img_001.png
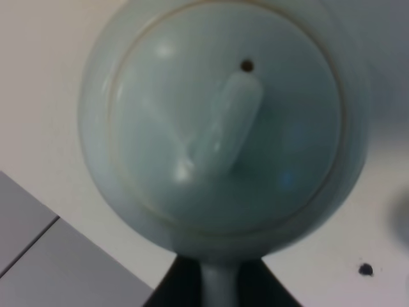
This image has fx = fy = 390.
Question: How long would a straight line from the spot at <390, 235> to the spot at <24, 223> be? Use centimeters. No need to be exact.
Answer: 46 cm

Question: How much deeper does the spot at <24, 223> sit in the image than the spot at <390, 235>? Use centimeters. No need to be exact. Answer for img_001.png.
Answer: 32 cm

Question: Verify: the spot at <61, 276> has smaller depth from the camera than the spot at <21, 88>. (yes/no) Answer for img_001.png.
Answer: no

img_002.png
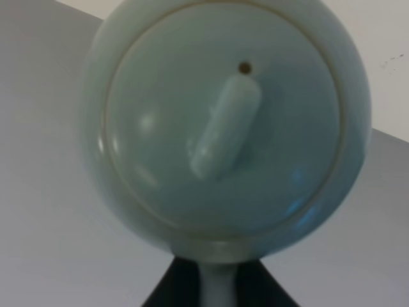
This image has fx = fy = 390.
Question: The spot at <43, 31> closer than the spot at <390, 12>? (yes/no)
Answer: no

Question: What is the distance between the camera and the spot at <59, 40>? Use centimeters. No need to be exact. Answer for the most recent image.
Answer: 35 cm

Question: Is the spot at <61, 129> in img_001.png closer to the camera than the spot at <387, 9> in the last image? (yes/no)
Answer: no

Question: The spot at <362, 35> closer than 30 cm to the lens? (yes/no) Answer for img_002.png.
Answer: yes

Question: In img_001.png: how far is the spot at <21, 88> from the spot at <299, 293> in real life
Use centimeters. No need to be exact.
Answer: 24 cm

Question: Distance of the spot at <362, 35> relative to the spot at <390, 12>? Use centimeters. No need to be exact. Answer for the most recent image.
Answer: 3 cm

